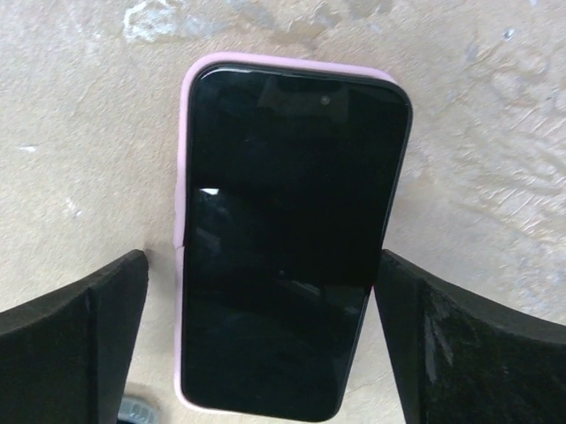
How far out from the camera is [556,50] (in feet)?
0.475

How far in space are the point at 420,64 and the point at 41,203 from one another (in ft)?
0.485

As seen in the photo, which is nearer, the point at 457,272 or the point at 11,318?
the point at 11,318

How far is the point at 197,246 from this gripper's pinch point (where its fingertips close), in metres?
0.025

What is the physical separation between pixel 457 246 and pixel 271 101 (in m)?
0.105

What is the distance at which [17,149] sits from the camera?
5.14 inches

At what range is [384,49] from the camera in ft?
0.447

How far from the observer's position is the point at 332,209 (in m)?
0.137

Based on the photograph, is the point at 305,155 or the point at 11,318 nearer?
the point at 11,318

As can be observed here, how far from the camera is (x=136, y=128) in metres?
0.134

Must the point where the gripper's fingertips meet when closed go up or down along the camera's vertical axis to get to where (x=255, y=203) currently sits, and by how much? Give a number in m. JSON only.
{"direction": "up", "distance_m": 0.021}

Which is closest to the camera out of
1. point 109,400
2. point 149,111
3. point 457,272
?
point 109,400

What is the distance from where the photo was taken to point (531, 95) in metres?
0.150

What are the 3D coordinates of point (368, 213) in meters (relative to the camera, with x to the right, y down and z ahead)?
(0.030, 0.001, 0.139)

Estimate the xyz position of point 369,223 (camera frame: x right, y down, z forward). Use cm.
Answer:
(3.1, 0.4, 14.0)

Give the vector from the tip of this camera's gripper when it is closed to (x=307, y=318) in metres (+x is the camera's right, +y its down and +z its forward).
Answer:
(0.018, 0.025, 0.003)

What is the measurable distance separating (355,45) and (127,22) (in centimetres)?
7.6

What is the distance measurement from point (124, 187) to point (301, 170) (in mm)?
66

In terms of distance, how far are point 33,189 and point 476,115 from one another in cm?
16.8

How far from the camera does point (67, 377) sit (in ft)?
0.279

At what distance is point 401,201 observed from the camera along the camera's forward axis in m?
0.158

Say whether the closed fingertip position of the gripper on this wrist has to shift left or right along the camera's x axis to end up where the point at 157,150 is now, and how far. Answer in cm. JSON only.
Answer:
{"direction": "left", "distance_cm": 3.7}

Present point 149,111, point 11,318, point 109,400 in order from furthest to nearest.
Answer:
point 149,111 > point 109,400 > point 11,318

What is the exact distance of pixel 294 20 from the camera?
12.9cm

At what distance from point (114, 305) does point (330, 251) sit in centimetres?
7.6

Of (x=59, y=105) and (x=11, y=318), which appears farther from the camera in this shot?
(x=59, y=105)

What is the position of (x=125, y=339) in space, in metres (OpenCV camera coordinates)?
(-0.051, 0.042, 0.121)
